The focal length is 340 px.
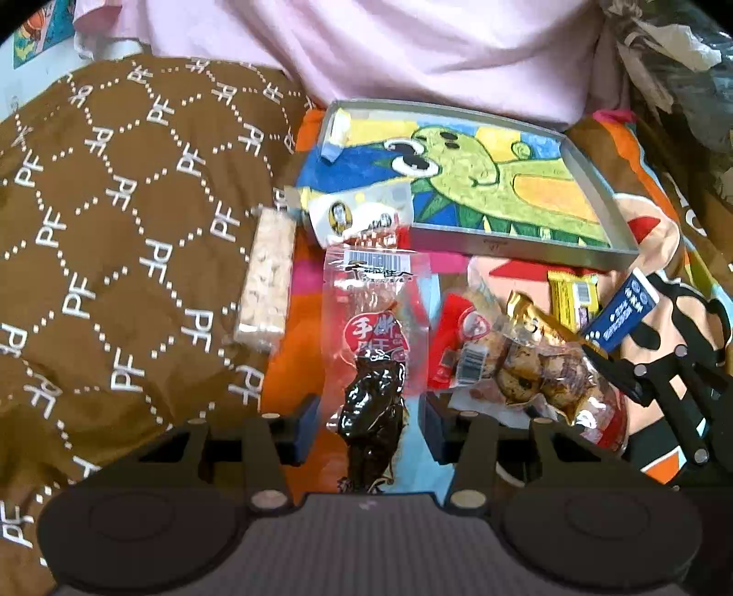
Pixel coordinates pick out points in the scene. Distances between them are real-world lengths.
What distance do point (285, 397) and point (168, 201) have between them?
20.0cm

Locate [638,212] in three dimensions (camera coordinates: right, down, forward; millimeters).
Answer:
(339, -134, 314)

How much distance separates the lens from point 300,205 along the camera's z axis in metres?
0.266

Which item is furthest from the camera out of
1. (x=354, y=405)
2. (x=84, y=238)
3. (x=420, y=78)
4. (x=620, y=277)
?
(x=420, y=78)

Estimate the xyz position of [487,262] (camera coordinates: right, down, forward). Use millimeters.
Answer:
(111, -52, 305)

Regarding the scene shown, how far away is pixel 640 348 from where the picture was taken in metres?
0.247

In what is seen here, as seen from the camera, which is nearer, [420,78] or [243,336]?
[243,336]

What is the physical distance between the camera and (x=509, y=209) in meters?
0.339

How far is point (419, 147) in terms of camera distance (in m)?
0.389

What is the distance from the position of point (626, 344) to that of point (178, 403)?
38.9 cm

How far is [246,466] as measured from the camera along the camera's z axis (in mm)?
69

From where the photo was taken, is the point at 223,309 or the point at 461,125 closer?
the point at 223,309

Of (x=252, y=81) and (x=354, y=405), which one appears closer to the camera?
(x=354, y=405)

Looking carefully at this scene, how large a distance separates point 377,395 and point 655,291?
338mm

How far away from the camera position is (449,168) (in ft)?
1.213

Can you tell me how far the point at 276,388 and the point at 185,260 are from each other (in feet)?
0.438

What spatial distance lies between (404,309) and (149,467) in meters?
0.121

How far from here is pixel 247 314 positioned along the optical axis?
0.231 m

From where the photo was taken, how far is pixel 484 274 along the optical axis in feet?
0.988

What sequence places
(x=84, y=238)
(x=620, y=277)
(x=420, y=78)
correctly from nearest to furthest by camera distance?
(x=84, y=238)
(x=620, y=277)
(x=420, y=78)

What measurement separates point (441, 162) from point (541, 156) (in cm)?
17.2

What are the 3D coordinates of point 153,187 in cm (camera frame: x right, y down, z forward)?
(-19.4, -11.8, 24.3)

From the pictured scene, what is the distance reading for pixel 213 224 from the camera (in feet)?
0.887
